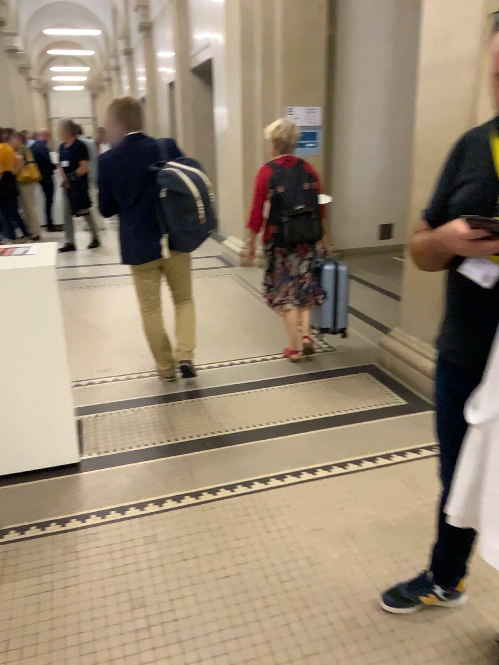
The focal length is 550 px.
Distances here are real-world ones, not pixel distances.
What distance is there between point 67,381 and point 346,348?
2.19m

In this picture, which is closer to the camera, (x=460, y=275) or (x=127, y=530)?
(x=460, y=275)

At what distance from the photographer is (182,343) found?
3.54m

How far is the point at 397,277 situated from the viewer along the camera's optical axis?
447 cm

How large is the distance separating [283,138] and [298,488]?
7.14 feet

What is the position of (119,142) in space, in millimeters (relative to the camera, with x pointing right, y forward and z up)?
(-749, 3172, 1074)

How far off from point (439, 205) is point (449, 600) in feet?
4.25

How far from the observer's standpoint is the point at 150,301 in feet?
11.4

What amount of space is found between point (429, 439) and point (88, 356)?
242 centimetres

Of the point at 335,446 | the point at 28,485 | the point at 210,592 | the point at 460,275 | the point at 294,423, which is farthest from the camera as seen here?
the point at 294,423

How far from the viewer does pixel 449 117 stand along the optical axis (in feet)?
9.71

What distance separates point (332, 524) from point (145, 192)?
2.02 metres

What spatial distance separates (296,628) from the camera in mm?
1781

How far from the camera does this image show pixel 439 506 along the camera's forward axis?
175cm

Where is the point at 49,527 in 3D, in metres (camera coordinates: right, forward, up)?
(-0.83, 2.30, -0.82)

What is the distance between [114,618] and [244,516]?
2.19 ft

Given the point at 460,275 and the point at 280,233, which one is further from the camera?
the point at 280,233

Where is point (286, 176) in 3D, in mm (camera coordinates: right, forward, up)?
(219, 3438, 954)

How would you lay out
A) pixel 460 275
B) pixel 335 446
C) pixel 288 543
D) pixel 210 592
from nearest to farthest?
pixel 460 275 → pixel 210 592 → pixel 288 543 → pixel 335 446

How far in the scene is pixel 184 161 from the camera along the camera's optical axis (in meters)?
3.09

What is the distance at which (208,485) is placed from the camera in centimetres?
253

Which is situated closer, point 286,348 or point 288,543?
point 288,543

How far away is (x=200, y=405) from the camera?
3.30m
